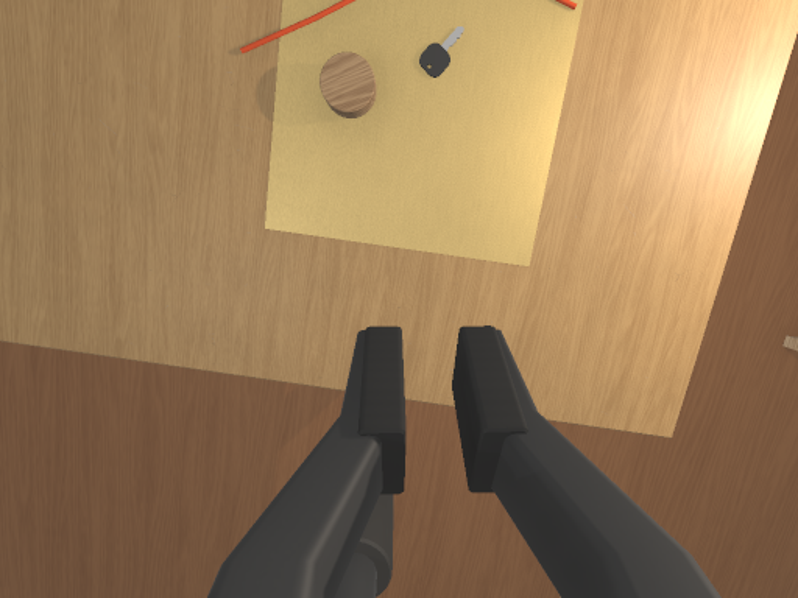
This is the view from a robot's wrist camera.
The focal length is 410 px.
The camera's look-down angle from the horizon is 79 deg.
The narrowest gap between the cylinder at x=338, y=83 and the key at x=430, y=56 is 4 cm.
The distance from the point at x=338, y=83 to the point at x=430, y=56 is 9 cm.
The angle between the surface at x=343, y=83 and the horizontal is 0 deg.
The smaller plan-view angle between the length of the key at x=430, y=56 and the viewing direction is 43 deg.
